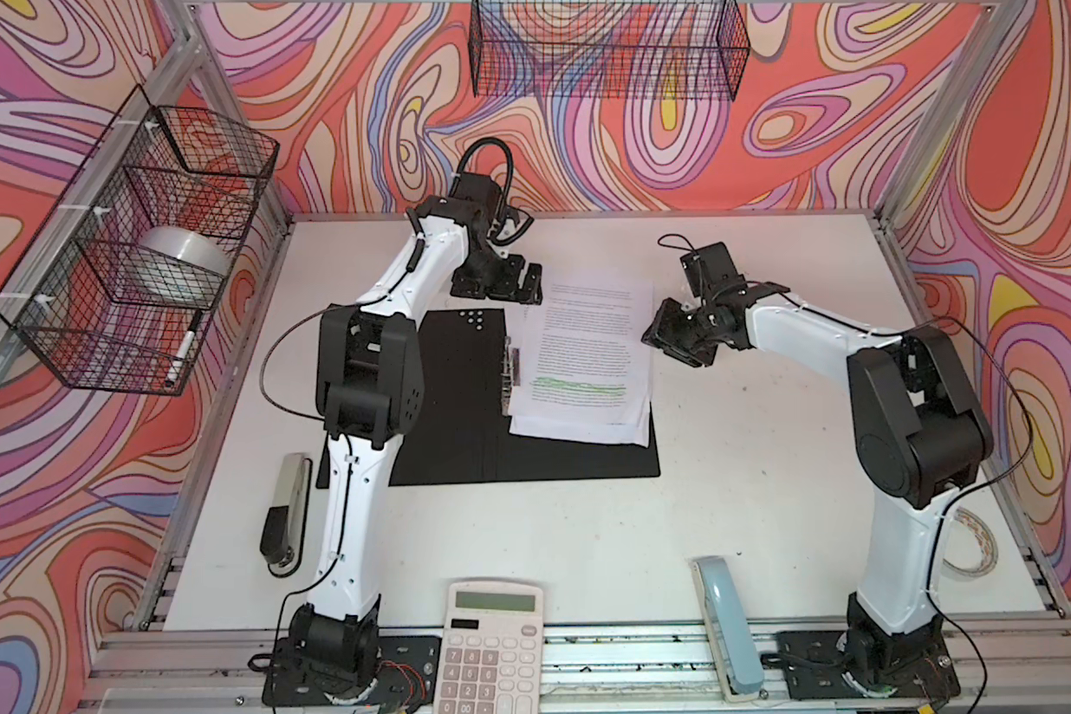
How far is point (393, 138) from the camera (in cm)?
114.6
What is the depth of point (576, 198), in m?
1.264
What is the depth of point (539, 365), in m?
1.018
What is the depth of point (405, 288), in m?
0.659
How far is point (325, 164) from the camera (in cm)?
117.8
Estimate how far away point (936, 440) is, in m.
0.532
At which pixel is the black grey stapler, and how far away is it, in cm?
(281, 539), 79.7 cm
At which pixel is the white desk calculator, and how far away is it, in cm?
(494, 630), 75.5 cm
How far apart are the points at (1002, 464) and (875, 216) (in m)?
0.515
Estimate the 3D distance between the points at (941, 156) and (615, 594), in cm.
92.2
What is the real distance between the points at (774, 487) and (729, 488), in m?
0.061
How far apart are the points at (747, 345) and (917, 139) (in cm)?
68.0
